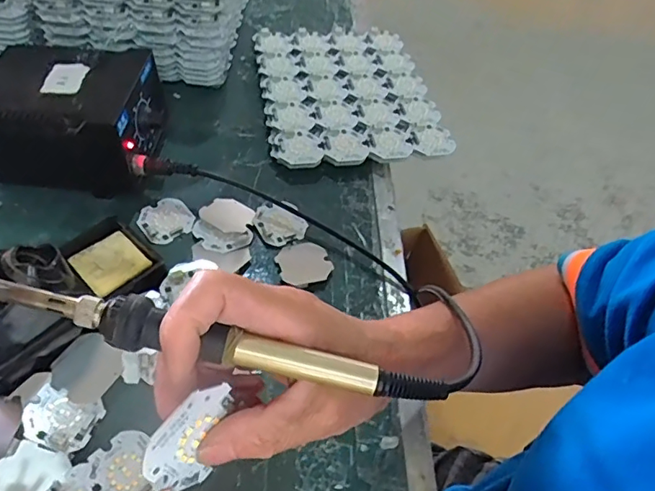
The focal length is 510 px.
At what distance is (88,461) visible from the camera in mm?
325

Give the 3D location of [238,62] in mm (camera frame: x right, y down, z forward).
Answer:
(-110, -226, 625)

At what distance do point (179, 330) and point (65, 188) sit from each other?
34.2 centimetres

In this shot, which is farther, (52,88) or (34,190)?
(34,190)

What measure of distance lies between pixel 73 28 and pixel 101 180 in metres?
0.188

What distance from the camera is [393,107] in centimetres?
57.0

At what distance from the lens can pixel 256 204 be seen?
1.579 feet

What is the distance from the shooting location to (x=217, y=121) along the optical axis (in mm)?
549

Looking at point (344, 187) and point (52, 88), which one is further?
point (344, 187)

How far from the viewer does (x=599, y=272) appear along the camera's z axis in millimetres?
335

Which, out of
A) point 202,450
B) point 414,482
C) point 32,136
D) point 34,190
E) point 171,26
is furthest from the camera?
point 171,26

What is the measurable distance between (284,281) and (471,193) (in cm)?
130.0

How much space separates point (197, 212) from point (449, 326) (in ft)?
0.892

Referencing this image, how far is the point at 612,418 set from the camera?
0.796 ft

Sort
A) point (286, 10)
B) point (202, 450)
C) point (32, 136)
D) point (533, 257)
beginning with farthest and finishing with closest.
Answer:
point (533, 257) → point (286, 10) → point (32, 136) → point (202, 450)

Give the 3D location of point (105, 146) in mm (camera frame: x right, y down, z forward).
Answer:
(-188, -84, 419)

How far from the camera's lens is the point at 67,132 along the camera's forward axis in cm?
41.1

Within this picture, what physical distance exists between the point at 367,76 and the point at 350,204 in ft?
0.609

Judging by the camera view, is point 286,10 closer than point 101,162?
No

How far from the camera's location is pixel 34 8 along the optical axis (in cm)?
49.5

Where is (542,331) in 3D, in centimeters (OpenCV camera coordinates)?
(13.4, 5.4, 32.8)

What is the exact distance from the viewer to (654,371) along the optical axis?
0.240m

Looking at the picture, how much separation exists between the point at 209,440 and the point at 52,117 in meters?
0.323
